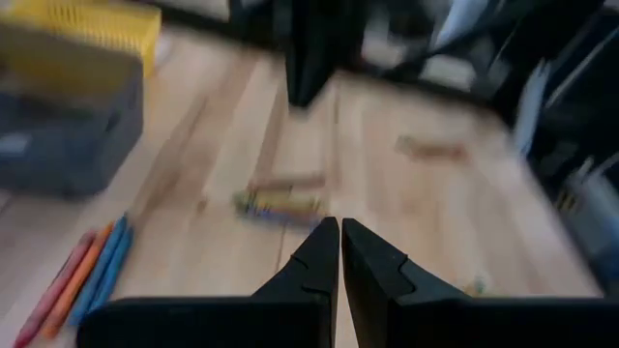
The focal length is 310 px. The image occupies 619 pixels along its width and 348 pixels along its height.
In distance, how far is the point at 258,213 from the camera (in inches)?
12.07

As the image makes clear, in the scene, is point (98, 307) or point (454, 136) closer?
point (98, 307)

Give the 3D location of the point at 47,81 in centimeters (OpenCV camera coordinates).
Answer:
(-29.0, -10.5, 34.0)

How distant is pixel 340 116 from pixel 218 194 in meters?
0.227

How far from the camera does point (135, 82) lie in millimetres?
289

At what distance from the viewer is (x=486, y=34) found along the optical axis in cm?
48.7

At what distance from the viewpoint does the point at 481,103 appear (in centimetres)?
58.8

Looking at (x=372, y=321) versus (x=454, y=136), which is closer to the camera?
(x=372, y=321)

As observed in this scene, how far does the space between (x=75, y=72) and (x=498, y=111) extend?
646mm

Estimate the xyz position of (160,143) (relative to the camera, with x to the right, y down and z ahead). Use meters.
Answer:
(-0.165, -0.036, 0.339)

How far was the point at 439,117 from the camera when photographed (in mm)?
534

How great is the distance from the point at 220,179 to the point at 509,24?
0.488 metres

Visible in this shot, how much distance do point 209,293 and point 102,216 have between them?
0.117 m

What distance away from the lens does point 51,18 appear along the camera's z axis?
0.397 metres

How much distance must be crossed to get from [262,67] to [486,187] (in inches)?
14.86

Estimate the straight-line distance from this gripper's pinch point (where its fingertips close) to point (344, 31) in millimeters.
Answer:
195

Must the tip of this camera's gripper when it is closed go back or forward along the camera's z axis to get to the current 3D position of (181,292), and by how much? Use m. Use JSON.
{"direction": "forward", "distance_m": 0.131}

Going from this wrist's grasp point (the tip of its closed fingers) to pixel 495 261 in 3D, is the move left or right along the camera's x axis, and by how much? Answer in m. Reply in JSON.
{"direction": "right", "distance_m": 0.192}

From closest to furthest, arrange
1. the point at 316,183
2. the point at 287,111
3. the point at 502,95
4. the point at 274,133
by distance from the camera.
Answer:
the point at 316,183, the point at 274,133, the point at 287,111, the point at 502,95

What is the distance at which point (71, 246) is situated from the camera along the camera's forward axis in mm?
243

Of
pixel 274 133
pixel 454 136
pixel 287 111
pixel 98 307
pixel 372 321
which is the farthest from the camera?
pixel 454 136

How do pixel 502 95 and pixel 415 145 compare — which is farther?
pixel 502 95

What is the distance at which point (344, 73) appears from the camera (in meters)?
0.548

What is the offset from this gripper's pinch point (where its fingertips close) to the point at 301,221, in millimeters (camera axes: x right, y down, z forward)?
(-21, 26, 202)

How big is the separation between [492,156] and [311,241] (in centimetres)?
50.0

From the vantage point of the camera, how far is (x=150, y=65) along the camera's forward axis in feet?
1.326

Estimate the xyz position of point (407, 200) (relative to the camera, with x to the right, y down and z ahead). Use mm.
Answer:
(114, 28, 374)
